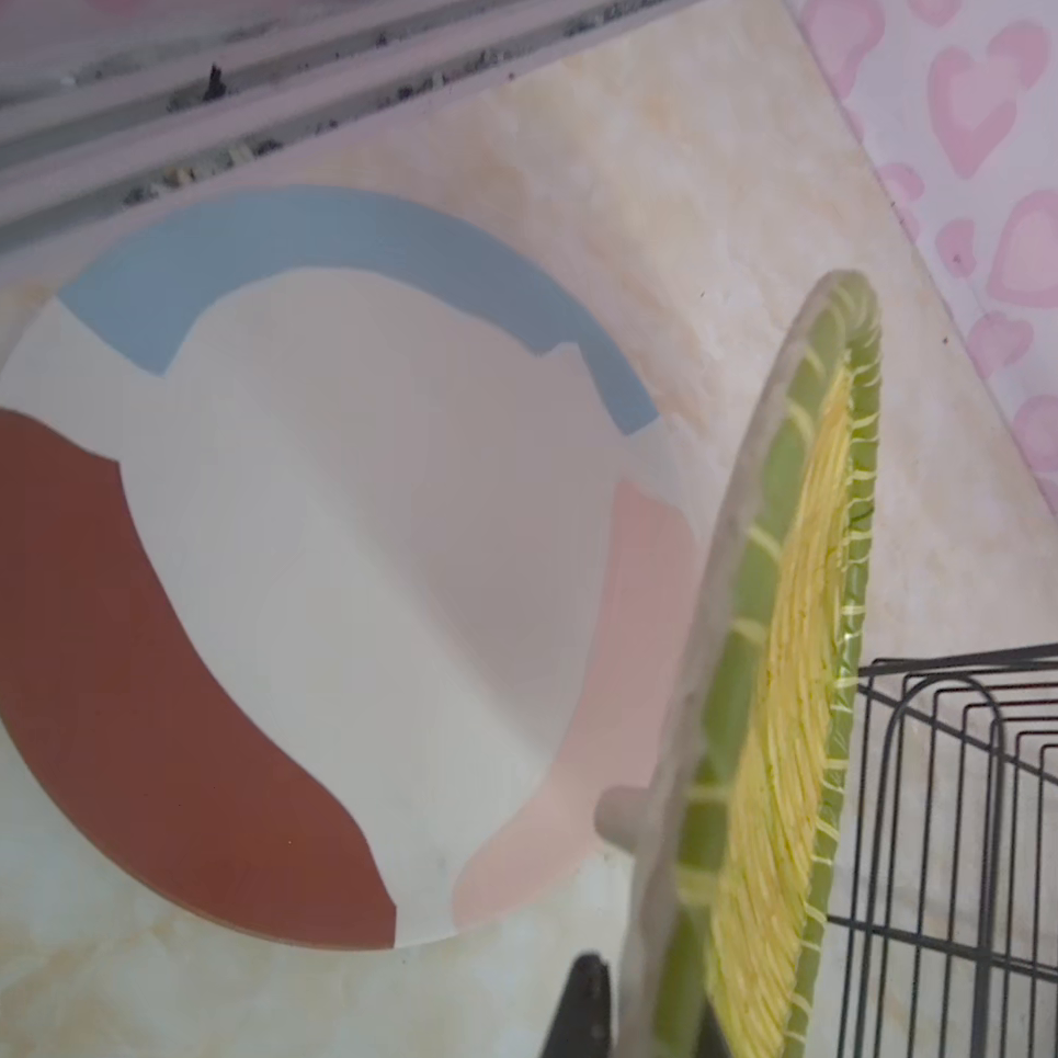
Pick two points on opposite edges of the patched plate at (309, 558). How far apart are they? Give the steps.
Actual size ≈ 24.9 cm
Opposite edges: (231, 925), (416, 204)
Size in pixels = √((416 - 231)² + (925 - 204)²) = 744 px
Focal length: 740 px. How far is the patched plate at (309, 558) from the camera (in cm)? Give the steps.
Depth = focal length · actual size / size in pixels = 740 · 24.9 / 744 = 24.8 cm
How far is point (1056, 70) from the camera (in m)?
0.43
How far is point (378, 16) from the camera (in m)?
0.35
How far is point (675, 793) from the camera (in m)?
0.07
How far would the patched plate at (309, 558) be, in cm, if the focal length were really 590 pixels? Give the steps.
Depth = focal length · actual size / size in pixels = 590 · 24.9 / 744 = 19.7 cm
